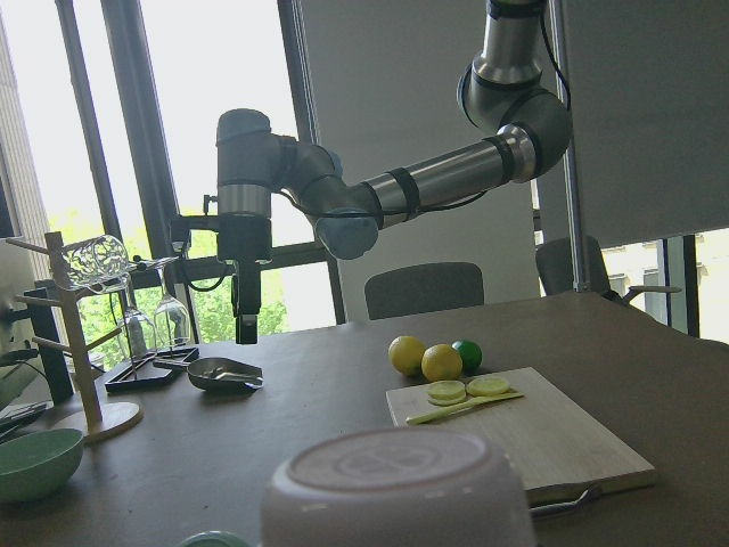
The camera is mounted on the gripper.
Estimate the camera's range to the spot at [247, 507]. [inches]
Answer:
Around 23.6 in.
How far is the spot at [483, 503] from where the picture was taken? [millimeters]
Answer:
Somewhere near 113 mm.
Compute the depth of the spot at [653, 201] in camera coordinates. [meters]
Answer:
Roughly 2.486 m.
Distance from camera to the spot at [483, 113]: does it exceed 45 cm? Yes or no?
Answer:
Yes.
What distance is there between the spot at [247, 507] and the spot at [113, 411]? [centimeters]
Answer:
It comes to 47.3 cm.
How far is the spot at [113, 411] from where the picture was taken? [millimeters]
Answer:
The spot at [113, 411] sits about 949 mm away.
